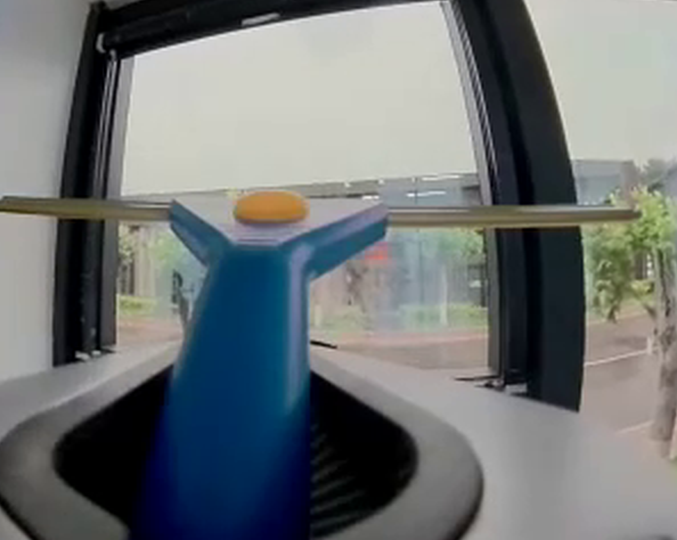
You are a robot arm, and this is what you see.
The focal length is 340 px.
I'm trying to tell which is farther from the camera, point 92,185 or point 233,331. point 92,185
From the camera's point of view, is point 215,290 or point 509,342 farther away? point 509,342
does point 213,301 exceed 0.18 m in distance from the camera
Answer yes or no. no
What's the range from the camera to point 486,30 (meters)? 0.523 m
